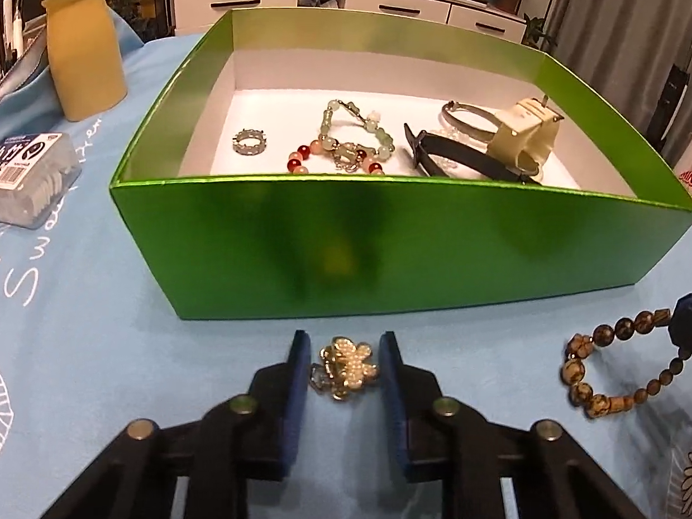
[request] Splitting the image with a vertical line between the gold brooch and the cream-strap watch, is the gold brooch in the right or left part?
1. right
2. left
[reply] 2
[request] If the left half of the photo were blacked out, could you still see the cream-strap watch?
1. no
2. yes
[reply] 2
